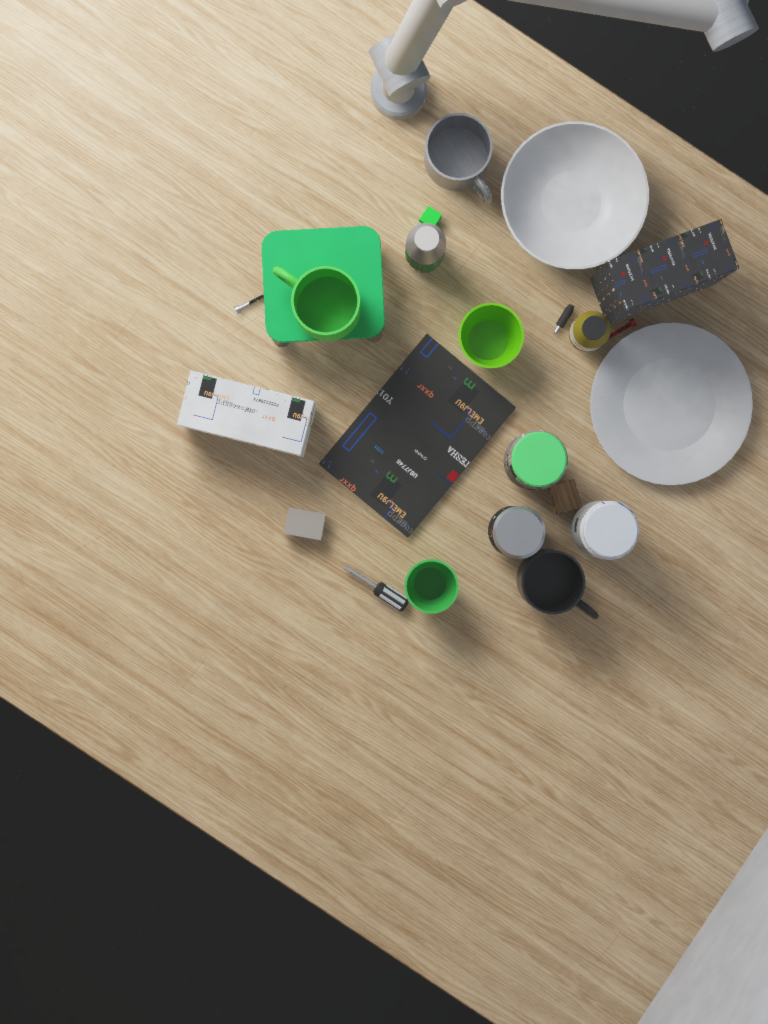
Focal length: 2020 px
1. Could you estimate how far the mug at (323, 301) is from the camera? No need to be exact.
8 feet
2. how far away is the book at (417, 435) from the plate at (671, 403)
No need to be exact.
1 foot
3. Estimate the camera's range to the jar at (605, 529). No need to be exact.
8 feet
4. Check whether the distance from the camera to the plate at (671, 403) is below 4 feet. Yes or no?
no
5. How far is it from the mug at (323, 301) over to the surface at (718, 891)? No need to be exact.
3 feet
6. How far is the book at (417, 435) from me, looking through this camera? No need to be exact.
9 feet
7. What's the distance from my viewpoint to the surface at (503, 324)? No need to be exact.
9 feet
